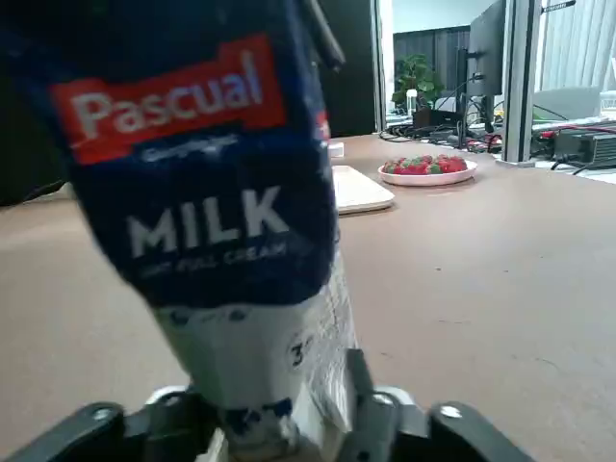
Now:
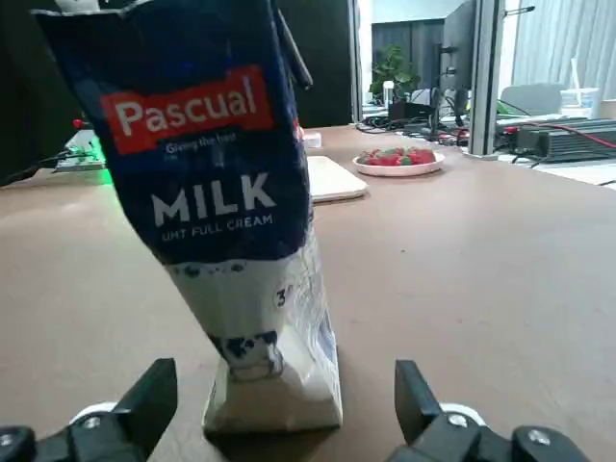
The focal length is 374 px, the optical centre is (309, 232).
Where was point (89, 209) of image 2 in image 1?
hidden
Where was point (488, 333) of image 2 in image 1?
[551, 374]
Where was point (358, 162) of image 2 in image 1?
[383, 171]
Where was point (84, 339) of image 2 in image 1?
[83, 369]
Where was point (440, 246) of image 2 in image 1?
[480, 264]
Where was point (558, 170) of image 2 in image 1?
[607, 177]
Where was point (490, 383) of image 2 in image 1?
[565, 446]
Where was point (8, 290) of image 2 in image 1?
[14, 310]
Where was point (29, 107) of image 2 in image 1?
hidden
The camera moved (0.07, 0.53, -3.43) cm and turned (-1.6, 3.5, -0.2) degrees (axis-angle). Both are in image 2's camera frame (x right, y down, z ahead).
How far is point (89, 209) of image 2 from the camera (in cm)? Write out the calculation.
In image 1: hidden, so can't triangulate
Estimated depth ≈ 65.4 cm
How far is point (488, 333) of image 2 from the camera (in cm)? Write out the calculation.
In image 1: (551, 374)
Lens distortion: small
Without the rotation = (551, 374) rotated by (1.6, -3.5, 0.2) degrees = (517, 358)
Parallax in x = 517 − 488 = 29 px
Pixels from centre = 517 − 309 = 208 px
Depth = (focal length × move right − pixels from centre × move ahead) ÷ parallax = (374 × 0.07 − 208 × (-3.43)) ÷ 29 = (26.18 − (-713.44)) ÷ 29 = 739.62 ÷ 29 = 25.5 cm
